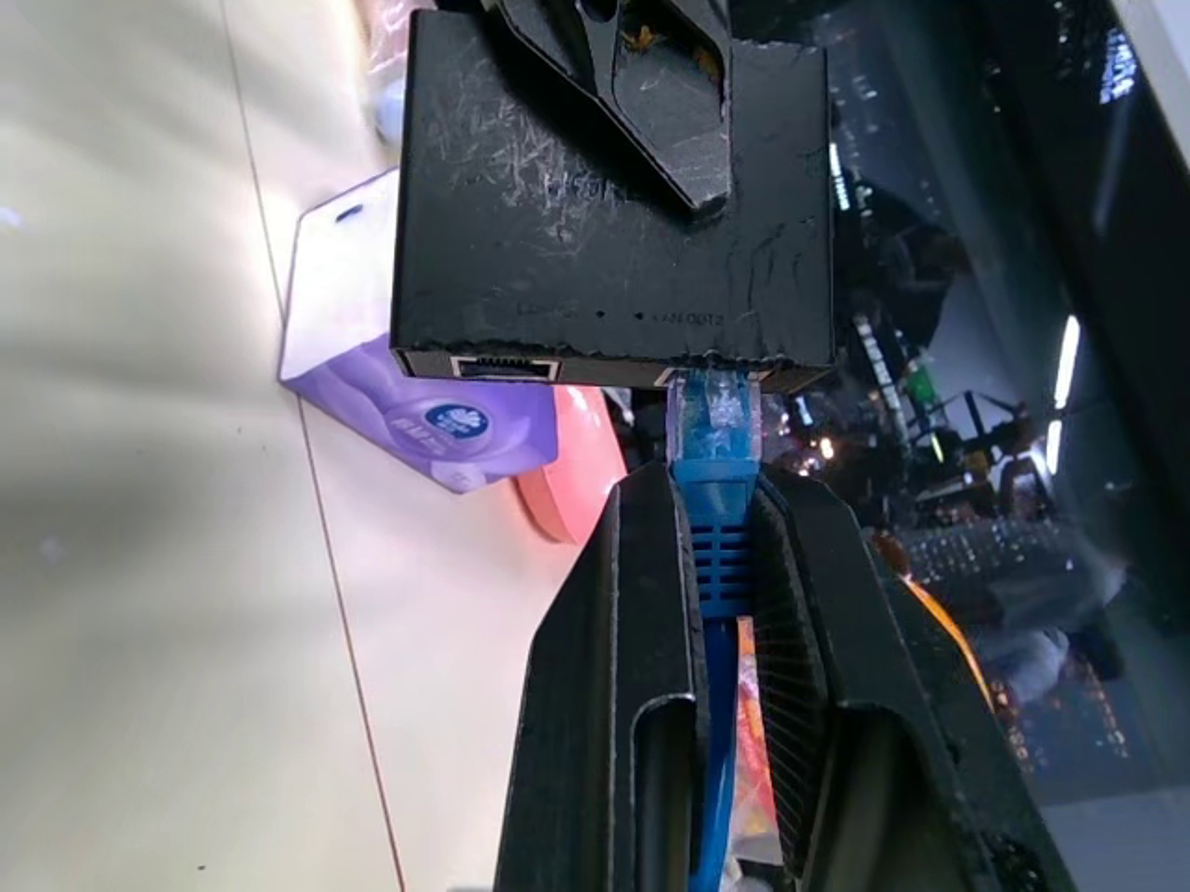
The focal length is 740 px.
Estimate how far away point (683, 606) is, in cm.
6.7
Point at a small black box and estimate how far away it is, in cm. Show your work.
Position in the image: (551, 264)
Opposite edges: (402, 192), (829, 214)
Apparent size = √((829 - 402)² + (214 - 192)²) = 428 px
True size ≈ 6.0 cm
Depth = focal length × true size / apparent size = 740 × 6.0 / 428 = 10.4 cm
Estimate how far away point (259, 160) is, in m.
0.352
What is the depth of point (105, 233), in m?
0.249
